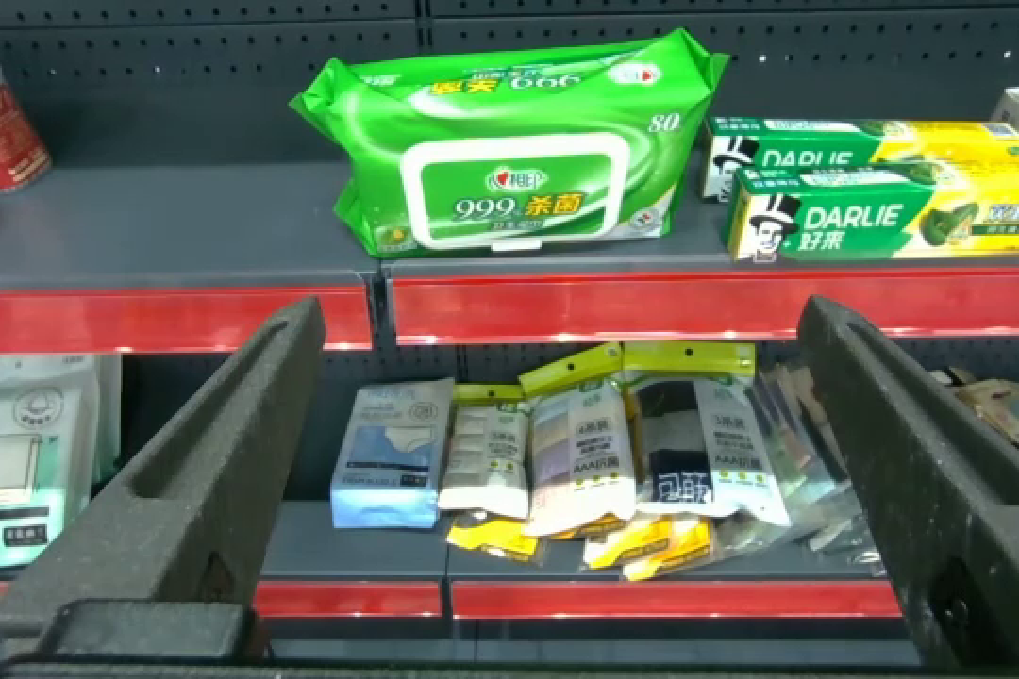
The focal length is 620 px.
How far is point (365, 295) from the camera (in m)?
0.354
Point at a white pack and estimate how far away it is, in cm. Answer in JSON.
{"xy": [485, 453], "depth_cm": 71.5}
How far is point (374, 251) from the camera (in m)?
0.365
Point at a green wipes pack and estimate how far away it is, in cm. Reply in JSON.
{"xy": [519, 148], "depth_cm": 29.3}
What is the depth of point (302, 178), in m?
0.449
